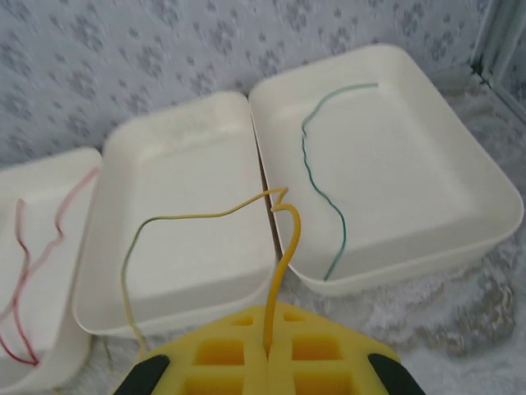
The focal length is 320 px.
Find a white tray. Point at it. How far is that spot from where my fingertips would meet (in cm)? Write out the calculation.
Where the fingertips would meet: at (267, 319), depth ≈ 9.3 cm
White tray: at (424, 199), depth ≈ 42.9 cm
Forward = object depth - fingertip depth = 42.9 - 9.3 = 33.6 cm
Right of the fingertips ≈ 21.5 cm
Down from the fingertips ≈ -3.3 cm
Total distance = sqrt(forward^2 + right^2 + down^2) = sqrt(33.6^2 + 21.5^2 + (-3.3)^2) = 40.0 cm
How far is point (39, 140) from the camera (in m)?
0.566
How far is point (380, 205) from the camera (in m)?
0.440
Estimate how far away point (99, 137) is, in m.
0.583
